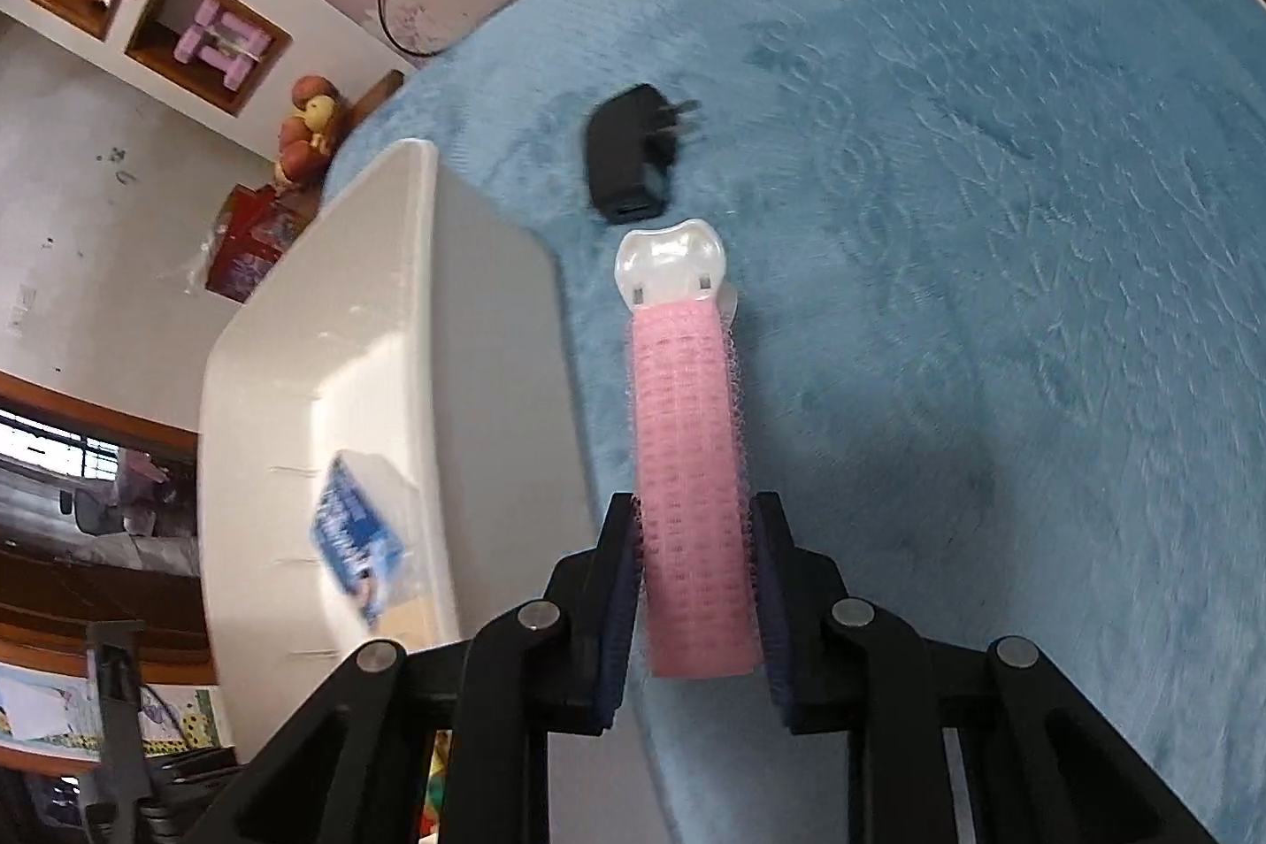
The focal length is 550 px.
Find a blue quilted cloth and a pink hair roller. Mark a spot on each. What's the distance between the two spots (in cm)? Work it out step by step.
Blue quilted cloth: pixel (1042, 185), depth ≈ 15.5 cm
Pink hair roller: pixel (688, 451), depth ≈ 12.0 cm
Offset across the image ≈ 14.7 cm
Depth offset = 15.5 - 12.0 = 3.5 cm
Total distance = √(offset across the image² + depth offset²) = √(14.7² + 3.5²) = 15.1 cm
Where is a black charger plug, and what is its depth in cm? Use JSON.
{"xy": [631, 154], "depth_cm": 20.6}
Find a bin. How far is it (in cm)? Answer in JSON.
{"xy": [352, 363], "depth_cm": 29.3}
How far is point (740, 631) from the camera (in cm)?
10.4
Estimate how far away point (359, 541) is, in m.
0.208
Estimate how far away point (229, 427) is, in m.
0.245
